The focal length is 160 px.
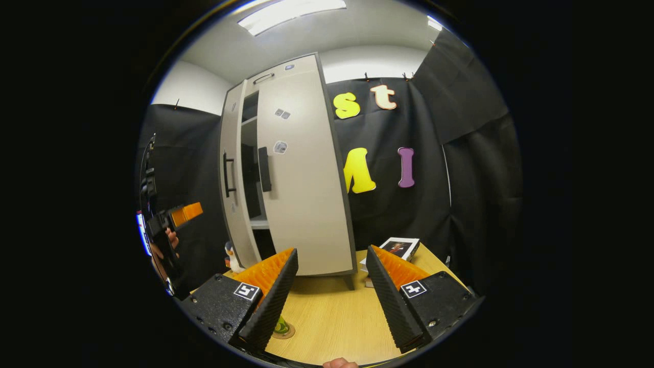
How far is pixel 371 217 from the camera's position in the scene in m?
0.984

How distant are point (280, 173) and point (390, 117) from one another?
0.953 m

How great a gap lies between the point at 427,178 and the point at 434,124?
21.51 inches

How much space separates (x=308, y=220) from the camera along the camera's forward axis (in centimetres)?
42.1

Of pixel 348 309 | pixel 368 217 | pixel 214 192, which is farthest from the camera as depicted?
pixel 368 217

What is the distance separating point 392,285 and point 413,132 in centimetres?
118.3

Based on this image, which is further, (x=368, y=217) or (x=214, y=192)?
(x=368, y=217)

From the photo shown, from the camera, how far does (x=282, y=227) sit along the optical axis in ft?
1.400

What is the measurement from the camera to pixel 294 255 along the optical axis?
0.138 metres

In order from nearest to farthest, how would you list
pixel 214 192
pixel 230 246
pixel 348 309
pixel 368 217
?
pixel 348 309, pixel 230 246, pixel 214 192, pixel 368 217

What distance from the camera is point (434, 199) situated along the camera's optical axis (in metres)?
0.938

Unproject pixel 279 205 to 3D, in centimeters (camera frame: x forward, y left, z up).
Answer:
(42.3, 13.6, -3.0)

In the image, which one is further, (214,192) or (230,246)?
(214,192)

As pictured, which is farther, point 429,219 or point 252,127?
point 429,219

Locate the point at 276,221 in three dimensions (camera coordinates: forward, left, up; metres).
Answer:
(0.427, 0.147, -0.083)

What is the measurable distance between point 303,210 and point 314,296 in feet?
1.229

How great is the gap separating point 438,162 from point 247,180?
1.301 m

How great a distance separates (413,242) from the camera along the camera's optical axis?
555 mm

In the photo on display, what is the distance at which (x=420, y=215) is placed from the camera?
96.4cm

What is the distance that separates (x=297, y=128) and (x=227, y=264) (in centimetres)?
67.7

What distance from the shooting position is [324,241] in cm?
42.1

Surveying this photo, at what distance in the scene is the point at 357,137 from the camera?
3.075ft

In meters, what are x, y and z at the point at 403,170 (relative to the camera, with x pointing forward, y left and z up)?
(0.942, -0.514, 0.198)
